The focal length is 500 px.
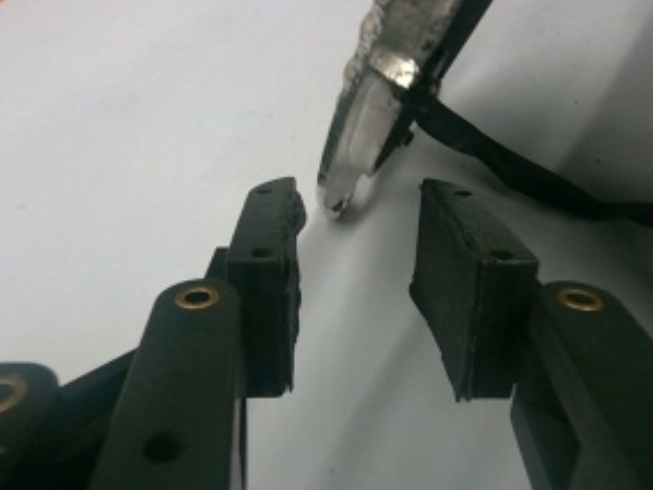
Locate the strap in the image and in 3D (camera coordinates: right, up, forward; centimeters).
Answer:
[529,173], at (6.7, 2.4, 16.5)

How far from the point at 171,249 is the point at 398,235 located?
7.8 centimetres

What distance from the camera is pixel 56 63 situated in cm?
24.6

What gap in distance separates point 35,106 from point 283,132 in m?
0.125

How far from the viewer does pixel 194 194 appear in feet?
0.604

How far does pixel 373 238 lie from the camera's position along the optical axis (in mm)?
162

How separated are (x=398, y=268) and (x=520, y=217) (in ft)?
0.138

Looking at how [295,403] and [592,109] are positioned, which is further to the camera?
[592,109]

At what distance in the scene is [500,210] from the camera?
0.160 meters

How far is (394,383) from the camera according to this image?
135 mm

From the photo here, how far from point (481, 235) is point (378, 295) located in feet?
0.217

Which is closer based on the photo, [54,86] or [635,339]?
[635,339]

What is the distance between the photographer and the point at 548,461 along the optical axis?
0.242ft

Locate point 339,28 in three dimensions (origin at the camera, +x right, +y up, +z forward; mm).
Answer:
(6, 97, 224)

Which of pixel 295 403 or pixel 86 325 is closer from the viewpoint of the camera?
pixel 295 403

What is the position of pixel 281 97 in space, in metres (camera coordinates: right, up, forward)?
(-0.018, 0.060, 0.205)

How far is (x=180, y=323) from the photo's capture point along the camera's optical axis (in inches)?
2.79

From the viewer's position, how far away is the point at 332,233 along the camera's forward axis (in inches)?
6.51
